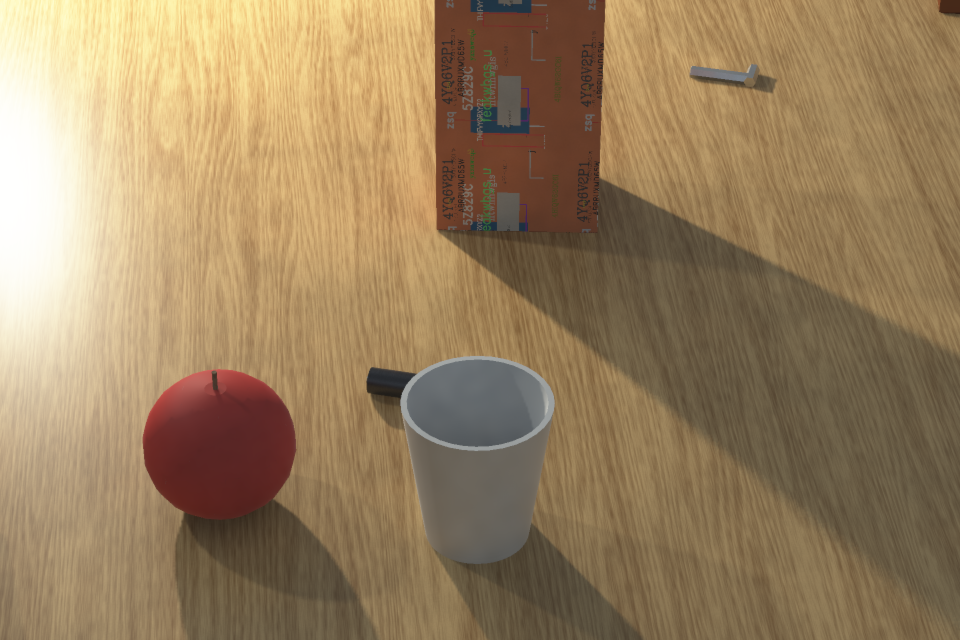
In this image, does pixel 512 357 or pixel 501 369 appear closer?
pixel 501 369

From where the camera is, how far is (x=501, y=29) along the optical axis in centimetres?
141.6

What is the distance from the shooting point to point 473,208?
58.52 inches

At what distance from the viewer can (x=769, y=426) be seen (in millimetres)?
1349

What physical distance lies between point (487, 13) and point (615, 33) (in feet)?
0.94

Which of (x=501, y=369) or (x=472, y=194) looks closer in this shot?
(x=501, y=369)

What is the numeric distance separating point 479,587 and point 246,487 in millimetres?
124

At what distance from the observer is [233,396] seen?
4.118 ft

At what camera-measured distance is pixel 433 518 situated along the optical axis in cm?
125.1

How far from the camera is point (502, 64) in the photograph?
1429mm

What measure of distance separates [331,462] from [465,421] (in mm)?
87

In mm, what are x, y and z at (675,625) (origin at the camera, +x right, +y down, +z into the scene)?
(93, 146, 1225)

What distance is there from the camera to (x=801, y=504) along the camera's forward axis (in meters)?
1.30

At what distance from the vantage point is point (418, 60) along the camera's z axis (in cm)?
165.5

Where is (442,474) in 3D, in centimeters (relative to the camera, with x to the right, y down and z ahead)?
(-1.8, 7.4, 122.2)

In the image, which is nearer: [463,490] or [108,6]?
[463,490]

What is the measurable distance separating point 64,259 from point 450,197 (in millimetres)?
225

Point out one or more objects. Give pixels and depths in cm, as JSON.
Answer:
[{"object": "hex key", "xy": [726, 75], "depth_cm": 163.0}]
